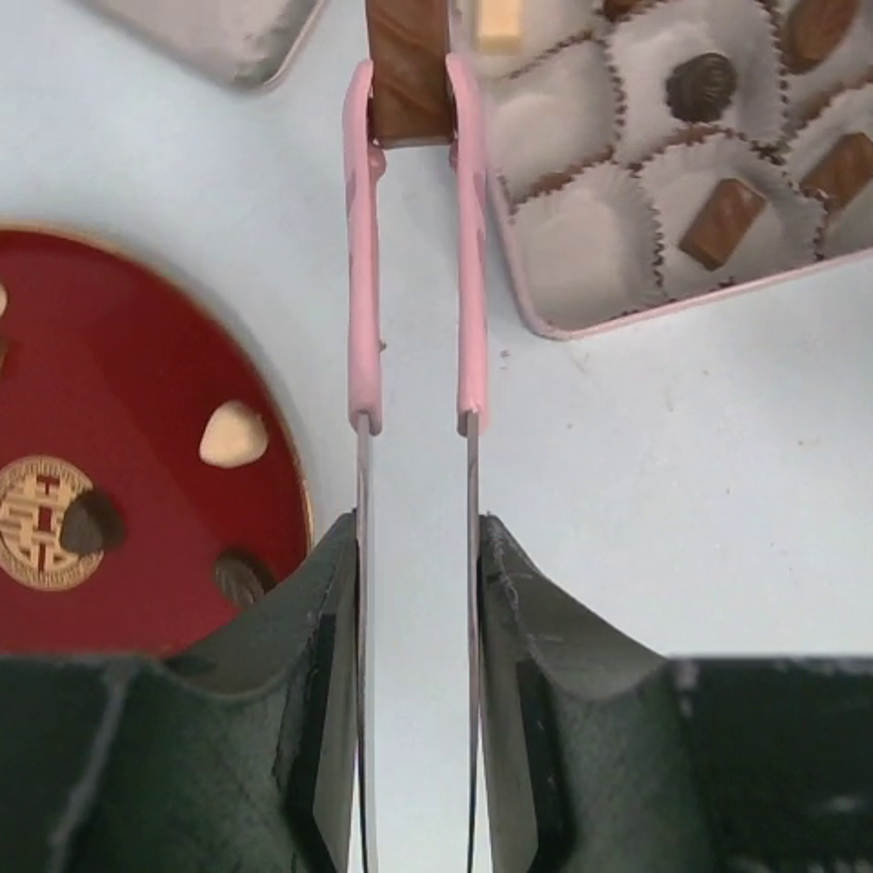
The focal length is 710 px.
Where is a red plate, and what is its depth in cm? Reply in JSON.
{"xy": [119, 371], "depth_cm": 35.4}
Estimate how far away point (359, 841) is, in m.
0.379
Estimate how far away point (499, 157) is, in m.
0.312
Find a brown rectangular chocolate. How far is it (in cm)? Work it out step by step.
Location: (853, 162)
Edges: (827, 155), (862, 190)
Apparent span = sqrt((862 - 827)^2 + (190 - 155)^2) = 49 px
Physical span ≈ 2.1 cm
Depth = focal length * physical span / apparent span = 710 * 2.1 / 49 = 30.4 cm
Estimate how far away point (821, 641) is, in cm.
34.0
